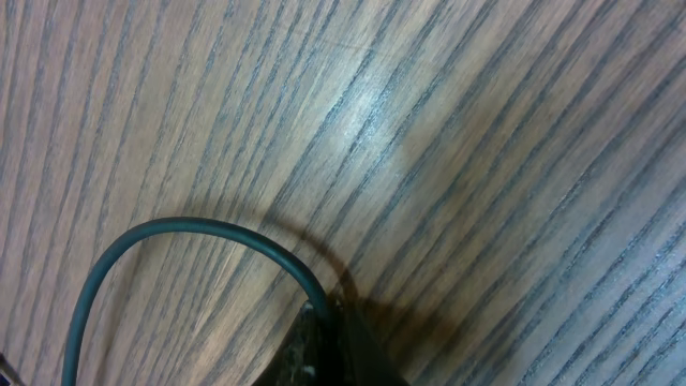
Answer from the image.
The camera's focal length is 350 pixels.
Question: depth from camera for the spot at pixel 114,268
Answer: Approximately 12.0 centimetres.

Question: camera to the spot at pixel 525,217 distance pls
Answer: Approximately 8.1 centimetres.

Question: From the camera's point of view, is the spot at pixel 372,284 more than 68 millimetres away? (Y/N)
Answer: Y.

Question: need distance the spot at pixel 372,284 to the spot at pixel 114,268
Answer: Approximately 9.1 centimetres.

